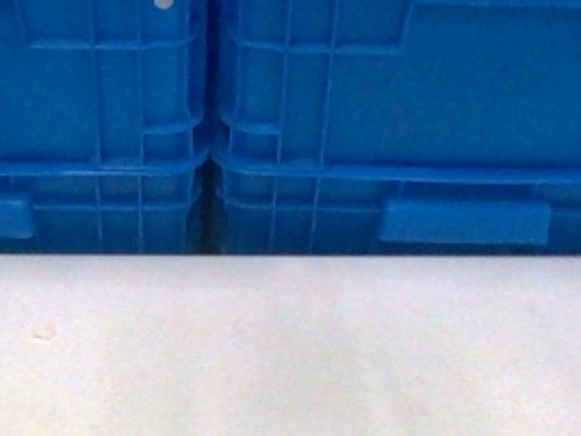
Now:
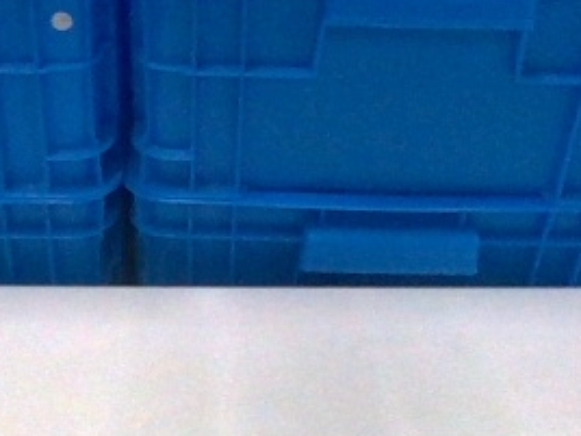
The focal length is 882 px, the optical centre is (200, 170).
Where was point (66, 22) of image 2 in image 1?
[167, 1]
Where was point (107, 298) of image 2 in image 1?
[196, 266]
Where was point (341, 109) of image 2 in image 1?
[423, 85]
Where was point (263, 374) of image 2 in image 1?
[354, 335]
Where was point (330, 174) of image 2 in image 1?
[410, 148]
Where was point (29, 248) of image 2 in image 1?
[119, 219]
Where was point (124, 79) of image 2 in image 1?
[213, 57]
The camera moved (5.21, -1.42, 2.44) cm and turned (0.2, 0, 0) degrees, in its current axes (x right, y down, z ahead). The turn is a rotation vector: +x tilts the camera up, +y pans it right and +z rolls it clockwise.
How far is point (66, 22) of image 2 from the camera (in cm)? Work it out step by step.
Match in image 1: (167, 1)
Lens distortion: small
Corrected for the turn = (167, 1) rotated by (-0.2, 0, 0) degrees = (167, 4)
Parallax in x = 167 − 66 = 101 px
Pixels from centre = 167 − 200 = -33 px
Depth = (focal length × move right − pixels from centre × move ahead) / parallax = (882 × 5.21 − (-33) × 2.44) / 101 = (4595.22 − (-80.52)) / 101 = 4675.74 / 101 = 46.3 cm
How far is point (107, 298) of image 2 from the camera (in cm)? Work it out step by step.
Match in image 1: (196, 266)
Lens distortion: small
Corrected for the turn = (196, 266) rotated by (-0.2, 0, 0) degrees = (196, 269)
Parallax in x = 196 − 107 = 89 px
Pixels from centre = 196 − 200 = -4 px
Depth = (focal length × move right − pixels from centre × move ahead) / parallax = (882 × 5.21 − (-4) × 2.44) / 89 = (4595.22 − (-9.76)) / 89 = 4604.98 / 89 = 51.7 cm
